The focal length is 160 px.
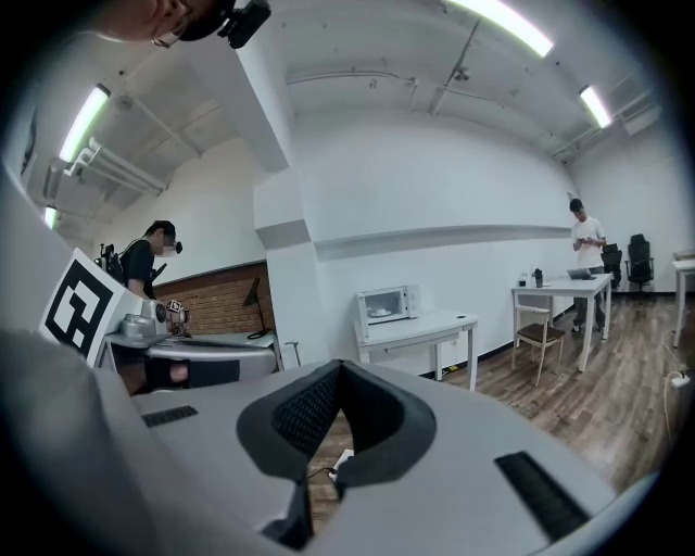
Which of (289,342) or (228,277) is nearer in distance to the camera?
(289,342)

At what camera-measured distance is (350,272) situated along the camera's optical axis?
1432mm

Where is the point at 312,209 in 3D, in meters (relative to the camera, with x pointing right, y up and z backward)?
(-0.288, 0.582, -1.308)

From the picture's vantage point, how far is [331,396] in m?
0.092

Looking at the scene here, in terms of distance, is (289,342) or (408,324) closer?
(408,324)

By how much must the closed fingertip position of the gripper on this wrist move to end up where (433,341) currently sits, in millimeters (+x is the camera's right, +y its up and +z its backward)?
(520, -321, -752)

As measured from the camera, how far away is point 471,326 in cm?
84.9

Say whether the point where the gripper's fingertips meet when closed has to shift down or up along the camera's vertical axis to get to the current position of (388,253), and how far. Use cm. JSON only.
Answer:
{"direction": "up", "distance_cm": 27.1}

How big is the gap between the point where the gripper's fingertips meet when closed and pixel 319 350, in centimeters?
125.5

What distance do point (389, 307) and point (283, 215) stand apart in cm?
107.4

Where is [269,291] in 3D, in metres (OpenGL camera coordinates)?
(-0.700, -0.126, -1.417)

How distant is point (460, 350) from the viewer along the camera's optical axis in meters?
1.372

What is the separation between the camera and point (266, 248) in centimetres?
126.0

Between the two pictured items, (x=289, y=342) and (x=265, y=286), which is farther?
(x=265, y=286)

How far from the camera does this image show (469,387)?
836 millimetres

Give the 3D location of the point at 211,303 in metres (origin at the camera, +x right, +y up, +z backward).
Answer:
(-1.426, -0.272, -1.432)

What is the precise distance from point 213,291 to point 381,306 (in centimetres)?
168.4

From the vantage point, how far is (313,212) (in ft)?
4.288

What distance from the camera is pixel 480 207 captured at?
129.7cm

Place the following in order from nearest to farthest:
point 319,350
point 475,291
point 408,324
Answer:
point 408,324 < point 319,350 < point 475,291

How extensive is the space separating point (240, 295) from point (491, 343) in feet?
8.752

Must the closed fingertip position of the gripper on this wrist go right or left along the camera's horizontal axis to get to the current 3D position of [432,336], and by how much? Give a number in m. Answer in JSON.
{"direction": "right", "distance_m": 0.503}

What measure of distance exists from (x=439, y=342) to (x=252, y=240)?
162.7cm

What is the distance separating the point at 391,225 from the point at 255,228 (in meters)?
1.075

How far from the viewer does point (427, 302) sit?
1406mm

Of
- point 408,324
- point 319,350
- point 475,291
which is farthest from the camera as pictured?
point 475,291

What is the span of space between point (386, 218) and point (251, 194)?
49.81 inches
